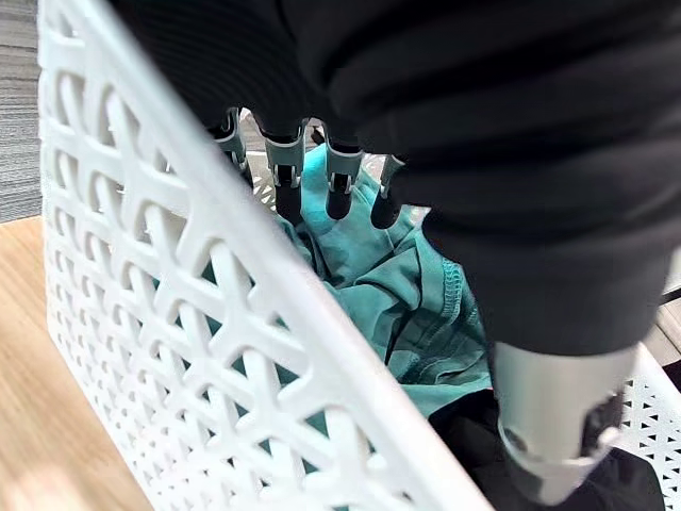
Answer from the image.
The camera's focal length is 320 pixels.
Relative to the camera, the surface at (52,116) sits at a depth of 7.1 centimeters.
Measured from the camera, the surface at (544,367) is 6.1 centimeters away.
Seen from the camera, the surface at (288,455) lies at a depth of 7.1 centimeters.
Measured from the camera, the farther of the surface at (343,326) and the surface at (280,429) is the surface at (280,429).
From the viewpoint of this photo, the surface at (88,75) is 6.2 centimeters away.
